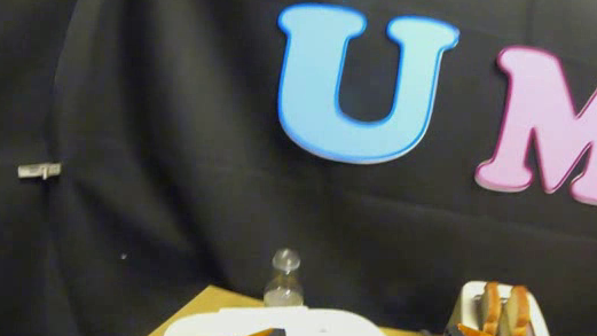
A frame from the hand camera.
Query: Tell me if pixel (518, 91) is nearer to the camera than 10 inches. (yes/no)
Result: No.
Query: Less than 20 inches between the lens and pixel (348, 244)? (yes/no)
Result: No.
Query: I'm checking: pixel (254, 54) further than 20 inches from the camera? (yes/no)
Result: Yes.
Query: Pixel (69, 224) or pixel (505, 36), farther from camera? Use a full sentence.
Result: Between pixel (69, 224) and pixel (505, 36), the one lying at greater depth is pixel (69, 224).
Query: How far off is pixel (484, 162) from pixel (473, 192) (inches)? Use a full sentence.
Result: The distance of pixel (473, 192) from pixel (484, 162) is about 2.6 inches.
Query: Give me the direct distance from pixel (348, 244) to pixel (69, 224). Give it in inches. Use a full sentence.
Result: A straight line from pixel (348, 244) to pixel (69, 224) would be 25.3 inches long.
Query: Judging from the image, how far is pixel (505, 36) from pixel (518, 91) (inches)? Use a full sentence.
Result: The actual distance between pixel (505, 36) and pixel (518, 91) is close to 4.8 inches.
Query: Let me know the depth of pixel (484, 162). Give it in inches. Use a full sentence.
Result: The camera depth at pixel (484, 162) is 23.6 inches.
